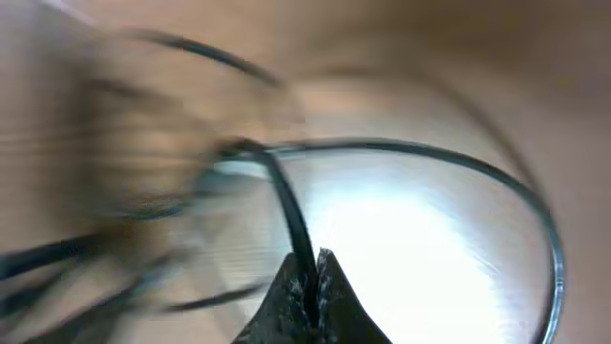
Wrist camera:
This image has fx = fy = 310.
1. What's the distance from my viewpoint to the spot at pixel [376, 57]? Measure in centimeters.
about 15.1 cm
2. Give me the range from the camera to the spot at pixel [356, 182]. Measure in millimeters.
about 168 mm
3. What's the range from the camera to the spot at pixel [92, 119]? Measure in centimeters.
about 21.8 cm
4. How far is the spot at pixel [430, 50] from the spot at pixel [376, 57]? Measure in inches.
about 1.0 in
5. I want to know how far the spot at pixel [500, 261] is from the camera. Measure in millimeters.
about 153 mm
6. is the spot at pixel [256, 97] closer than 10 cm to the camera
no
